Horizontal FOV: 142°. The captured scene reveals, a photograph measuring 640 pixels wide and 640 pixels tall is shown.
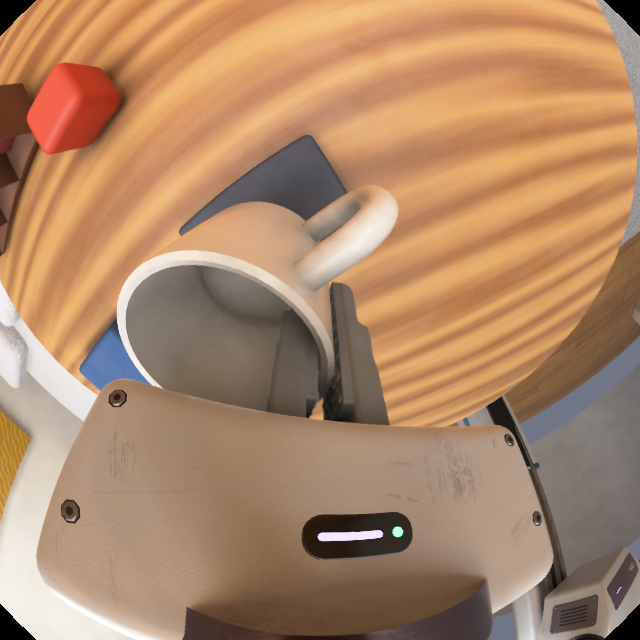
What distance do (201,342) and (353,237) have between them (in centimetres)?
9.7

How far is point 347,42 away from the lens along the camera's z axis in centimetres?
10.3

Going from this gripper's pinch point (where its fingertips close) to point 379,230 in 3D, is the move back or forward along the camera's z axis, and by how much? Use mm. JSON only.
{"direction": "back", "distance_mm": 80}

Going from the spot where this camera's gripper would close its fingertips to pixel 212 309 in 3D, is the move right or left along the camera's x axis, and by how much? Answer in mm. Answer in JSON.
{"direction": "left", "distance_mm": 62}

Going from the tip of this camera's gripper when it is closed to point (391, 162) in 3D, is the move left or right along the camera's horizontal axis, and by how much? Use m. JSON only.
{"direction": "right", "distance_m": 0.053}

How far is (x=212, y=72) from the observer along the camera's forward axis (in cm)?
11.2

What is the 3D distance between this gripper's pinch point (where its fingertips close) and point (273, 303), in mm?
30

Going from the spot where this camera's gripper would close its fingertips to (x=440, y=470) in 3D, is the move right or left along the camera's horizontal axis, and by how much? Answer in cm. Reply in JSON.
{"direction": "right", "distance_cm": 2.5}

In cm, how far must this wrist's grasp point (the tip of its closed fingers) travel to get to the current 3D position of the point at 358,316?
11.0

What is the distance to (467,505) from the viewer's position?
3.7 centimetres

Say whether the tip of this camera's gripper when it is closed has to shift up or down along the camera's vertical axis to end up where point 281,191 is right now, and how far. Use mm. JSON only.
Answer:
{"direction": "up", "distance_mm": 69}

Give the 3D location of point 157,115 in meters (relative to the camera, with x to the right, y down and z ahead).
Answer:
(-0.126, -0.158, 0.126)

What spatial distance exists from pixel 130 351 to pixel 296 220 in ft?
0.292

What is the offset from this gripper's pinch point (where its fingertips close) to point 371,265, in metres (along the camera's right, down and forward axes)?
(0.044, -0.025, 0.069)

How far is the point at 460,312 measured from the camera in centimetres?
24.5

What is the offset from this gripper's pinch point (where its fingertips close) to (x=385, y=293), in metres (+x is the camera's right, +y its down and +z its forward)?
(0.061, -0.003, 0.087)

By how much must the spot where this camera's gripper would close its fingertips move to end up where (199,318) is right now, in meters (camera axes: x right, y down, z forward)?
(-0.065, 0.021, -0.016)

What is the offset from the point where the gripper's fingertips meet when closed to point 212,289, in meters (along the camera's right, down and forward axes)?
(-0.063, 0.004, -0.001)

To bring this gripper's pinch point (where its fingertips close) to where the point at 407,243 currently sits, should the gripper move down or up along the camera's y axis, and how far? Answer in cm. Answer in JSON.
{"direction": "up", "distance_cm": 4.2}

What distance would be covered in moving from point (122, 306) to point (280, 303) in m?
0.092
